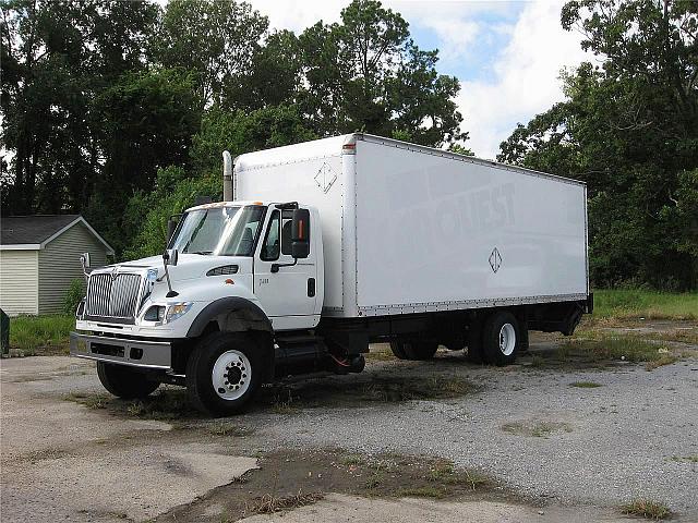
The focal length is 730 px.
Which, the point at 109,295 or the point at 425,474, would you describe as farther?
the point at 109,295

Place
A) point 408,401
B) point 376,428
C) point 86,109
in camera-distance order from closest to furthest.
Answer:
point 376,428 → point 408,401 → point 86,109

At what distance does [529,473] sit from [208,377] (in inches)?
158

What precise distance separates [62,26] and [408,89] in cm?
2184

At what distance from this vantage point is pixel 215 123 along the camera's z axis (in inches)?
1265

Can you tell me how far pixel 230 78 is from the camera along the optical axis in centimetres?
5256

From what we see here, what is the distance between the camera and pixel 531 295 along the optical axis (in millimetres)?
14305

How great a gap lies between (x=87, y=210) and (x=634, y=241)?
2709cm

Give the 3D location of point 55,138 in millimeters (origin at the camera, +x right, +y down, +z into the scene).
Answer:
(-14795, -6176, 36500)

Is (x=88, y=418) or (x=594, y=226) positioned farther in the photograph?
(x=594, y=226)

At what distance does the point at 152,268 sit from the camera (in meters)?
8.78

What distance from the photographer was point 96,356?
9.20m

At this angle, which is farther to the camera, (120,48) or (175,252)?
(120,48)

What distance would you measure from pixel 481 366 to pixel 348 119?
3559 centimetres

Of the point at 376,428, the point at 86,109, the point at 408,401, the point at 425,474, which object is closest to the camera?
the point at 425,474

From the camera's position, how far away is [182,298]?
338 inches

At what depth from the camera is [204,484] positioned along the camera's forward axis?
19.9 feet

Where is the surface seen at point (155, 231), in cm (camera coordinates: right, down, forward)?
(-681, -106, 2552)

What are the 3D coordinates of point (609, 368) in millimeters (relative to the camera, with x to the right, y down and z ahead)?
(4697, 1940, 13094)

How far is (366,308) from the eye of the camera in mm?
10383

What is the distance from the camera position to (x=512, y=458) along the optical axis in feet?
22.7

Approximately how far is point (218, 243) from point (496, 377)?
542 centimetres

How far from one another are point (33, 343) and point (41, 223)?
45.1 feet
